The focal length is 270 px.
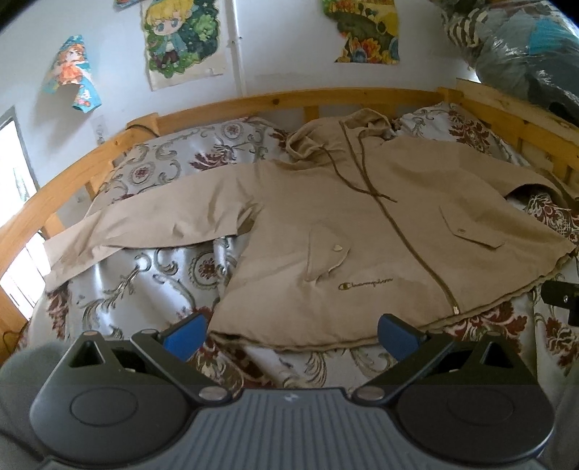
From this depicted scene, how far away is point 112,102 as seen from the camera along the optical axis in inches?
26.66

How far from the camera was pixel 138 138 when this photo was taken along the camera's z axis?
0.679 m

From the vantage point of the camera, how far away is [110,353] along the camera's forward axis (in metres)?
0.068

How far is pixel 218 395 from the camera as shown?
0.191 ft

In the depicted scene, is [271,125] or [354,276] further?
[271,125]

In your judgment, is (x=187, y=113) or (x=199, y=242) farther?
(x=187, y=113)

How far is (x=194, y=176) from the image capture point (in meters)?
0.546

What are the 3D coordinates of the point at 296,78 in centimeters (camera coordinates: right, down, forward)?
(1.4, -55.6, 74.2)

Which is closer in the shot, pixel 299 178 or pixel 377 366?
pixel 377 366

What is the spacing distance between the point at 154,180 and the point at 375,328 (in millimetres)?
516

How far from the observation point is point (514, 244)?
365 millimetres

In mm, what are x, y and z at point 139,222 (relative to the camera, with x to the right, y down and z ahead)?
(-268, -49, 414)

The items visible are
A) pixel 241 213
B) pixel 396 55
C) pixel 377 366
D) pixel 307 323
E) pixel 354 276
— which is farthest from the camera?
pixel 396 55

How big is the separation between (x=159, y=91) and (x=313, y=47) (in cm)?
52.4

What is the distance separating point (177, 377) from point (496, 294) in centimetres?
40.1

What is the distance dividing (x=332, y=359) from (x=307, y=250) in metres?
0.198

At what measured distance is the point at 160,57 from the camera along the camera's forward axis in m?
0.624

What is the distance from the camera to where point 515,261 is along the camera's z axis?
338 mm

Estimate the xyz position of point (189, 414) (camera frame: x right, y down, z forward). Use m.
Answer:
(-0.024, 0.038, 0.050)

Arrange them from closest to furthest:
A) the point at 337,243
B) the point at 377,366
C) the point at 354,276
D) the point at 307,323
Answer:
the point at 377,366 < the point at 307,323 < the point at 354,276 < the point at 337,243

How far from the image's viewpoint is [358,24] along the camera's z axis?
24.79 inches

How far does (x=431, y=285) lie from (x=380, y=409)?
0.332 metres

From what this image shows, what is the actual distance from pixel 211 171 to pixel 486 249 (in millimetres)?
583
